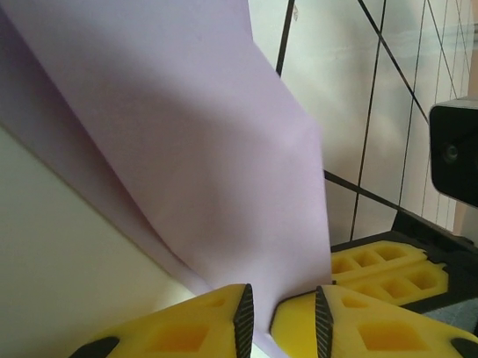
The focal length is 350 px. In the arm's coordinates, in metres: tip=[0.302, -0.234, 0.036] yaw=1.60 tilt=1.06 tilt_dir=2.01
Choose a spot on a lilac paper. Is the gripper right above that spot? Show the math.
Lilac paper: at (188, 112)
Going straight down, the gripper lands at: (216, 280)
Offset right in the image ≈ -0.014 m
Offset up in the image ≈ 0.049 m
Image right, in the arm's axes = (cos(yaw), sin(yaw)) = (cos(1.60), sin(1.60)) = (-0.029, 1.000)
Image up, in the arm's axes = (-sin(yaw), cos(yaw)) = (-1.000, -0.029)
Move = offset right × image right + offset up × image up = -0.014 × (-0.029, 1.000) + 0.049 × (-1.000, -0.029) = (-0.049, -0.015) m
Target = tip + move = (0.302, -0.234) + (-0.049, -0.015) = (0.253, -0.249) m
Distance to move = √((-0.049)² + (-0.015)²) = 0.051 m
Lined up (within 0.02 m)? 0.051 ≥ 0.02, so no
